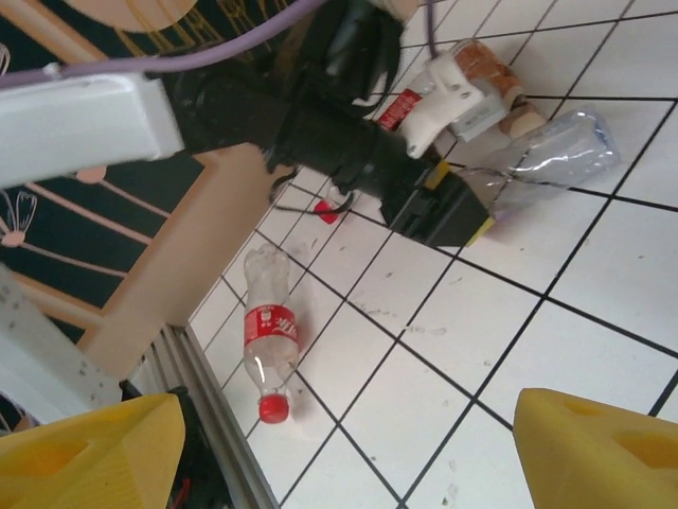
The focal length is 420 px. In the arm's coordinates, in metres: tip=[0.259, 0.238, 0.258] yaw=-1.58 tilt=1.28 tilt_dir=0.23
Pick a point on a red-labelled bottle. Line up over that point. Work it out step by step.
Red-labelled bottle: pixel (270, 329)
Where the gripper would land: below the image
Error right in the image ≈ -0.255 m
Error up in the image ≈ 0.220 m
Image right, in the arm's axes = (cos(yaw), sin(yaw)) = (cos(-1.58), sin(-1.58)) = (-0.009, -1.000)
Image up, in the arm's axes = (-sin(yaw), cos(yaw)) = (1.000, -0.009)
Move = error right · image right + error up · image up = -0.255 · (-0.009, -1.000) + 0.220 · (1.000, -0.009) = (0.222, 0.253) m
New position = tip + move = (0.259, 0.238) + (0.222, 0.253) = (0.481, 0.491) m
Length of the move = √(0.222² + 0.253²) = 0.337 m
Lined up to begin with (within 0.02 m)? 0.337 ≥ 0.02, so no
